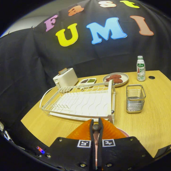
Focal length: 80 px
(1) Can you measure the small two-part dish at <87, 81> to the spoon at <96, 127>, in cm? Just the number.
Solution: 59.2
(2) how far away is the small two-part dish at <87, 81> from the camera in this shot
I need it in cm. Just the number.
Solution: 67.9
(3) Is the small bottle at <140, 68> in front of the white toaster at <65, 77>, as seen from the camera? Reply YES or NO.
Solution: YES
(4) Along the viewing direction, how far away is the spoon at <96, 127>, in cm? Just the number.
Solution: 9.8
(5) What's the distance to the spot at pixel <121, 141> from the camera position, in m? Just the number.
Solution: 0.054
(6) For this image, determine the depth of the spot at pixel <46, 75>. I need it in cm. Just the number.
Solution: 102.8
